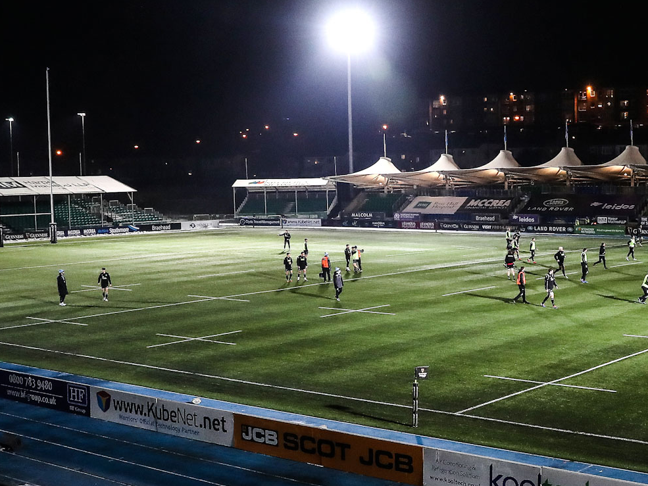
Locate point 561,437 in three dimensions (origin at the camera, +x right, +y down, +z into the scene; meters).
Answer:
(4.90, 4.02, 17.81)

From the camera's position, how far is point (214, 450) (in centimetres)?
1752

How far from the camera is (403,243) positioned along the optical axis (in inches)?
2772

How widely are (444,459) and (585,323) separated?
18.0 meters

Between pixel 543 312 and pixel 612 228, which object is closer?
pixel 543 312

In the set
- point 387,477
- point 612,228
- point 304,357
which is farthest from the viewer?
point 612,228

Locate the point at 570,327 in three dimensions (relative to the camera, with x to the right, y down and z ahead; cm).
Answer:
(854, 292, 2994)

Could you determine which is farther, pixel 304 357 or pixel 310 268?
pixel 310 268

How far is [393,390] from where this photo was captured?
868 inches

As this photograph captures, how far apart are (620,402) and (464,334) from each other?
923 cm

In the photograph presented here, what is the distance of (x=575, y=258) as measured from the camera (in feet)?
180

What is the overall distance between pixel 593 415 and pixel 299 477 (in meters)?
7.33

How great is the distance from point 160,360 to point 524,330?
12004mm

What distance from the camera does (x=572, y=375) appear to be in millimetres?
22986

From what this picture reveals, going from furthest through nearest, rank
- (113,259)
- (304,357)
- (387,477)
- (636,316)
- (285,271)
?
(113,259)
(285,271)
(636,316)
(304,357)
(387,477)

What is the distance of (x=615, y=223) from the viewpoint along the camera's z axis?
78.1 metres

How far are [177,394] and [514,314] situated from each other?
16018 millimetres

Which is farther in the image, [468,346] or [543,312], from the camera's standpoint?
[543,312]

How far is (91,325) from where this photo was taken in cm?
3328

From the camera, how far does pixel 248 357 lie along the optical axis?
87.6 ft

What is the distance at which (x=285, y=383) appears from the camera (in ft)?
76.1

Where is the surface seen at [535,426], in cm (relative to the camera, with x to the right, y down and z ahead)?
(457, 396, 1867)

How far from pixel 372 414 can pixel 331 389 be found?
2.61m
